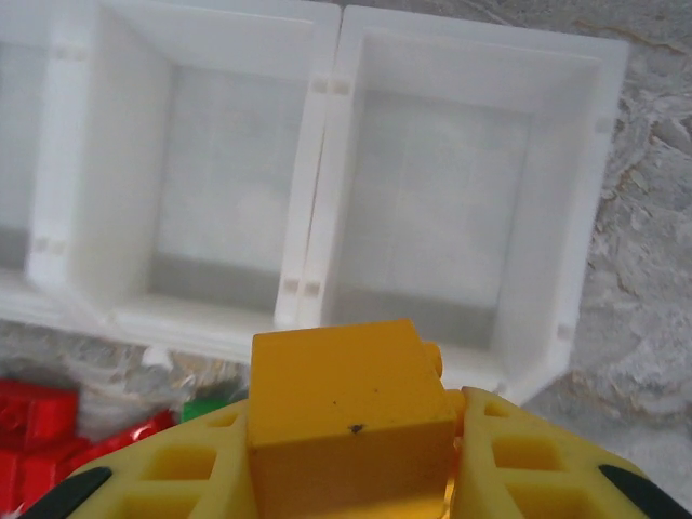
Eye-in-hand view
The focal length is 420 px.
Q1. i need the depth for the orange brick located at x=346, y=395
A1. 0.077 metres.

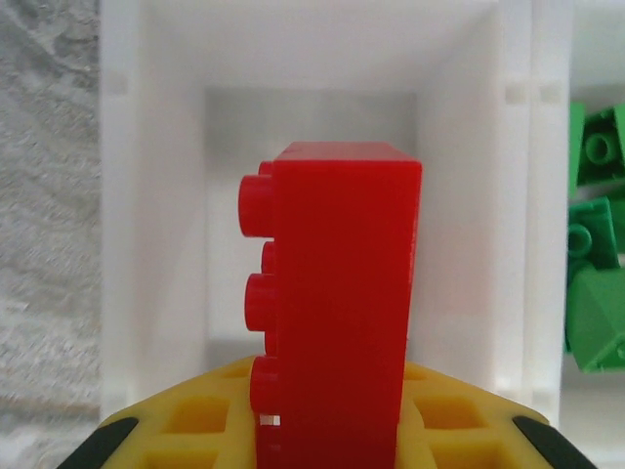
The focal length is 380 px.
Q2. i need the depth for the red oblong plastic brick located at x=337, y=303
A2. 0.057 metres.

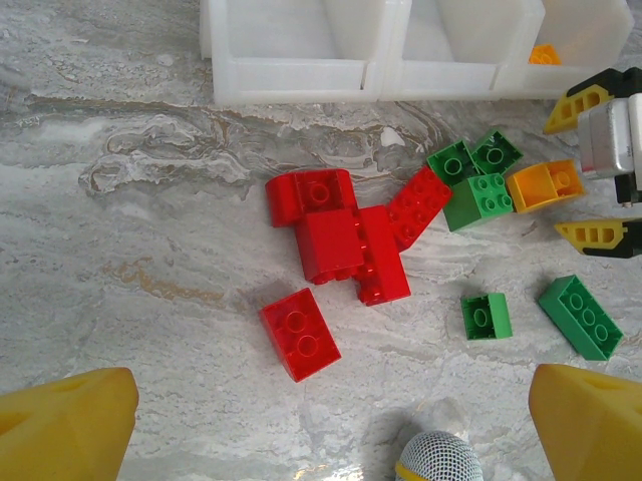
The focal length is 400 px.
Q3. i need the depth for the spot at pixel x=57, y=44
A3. 0.257 metres.

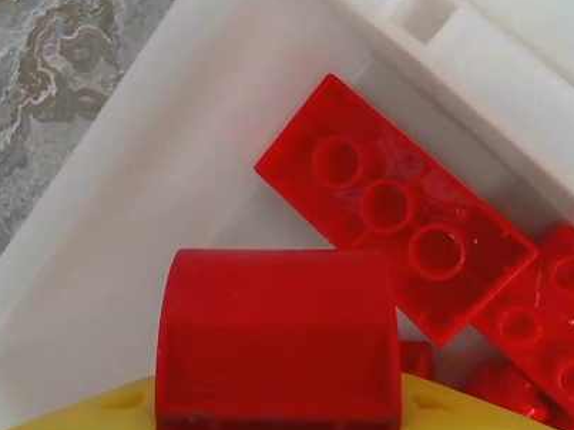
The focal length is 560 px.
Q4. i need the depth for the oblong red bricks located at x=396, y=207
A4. 0.134 metres.

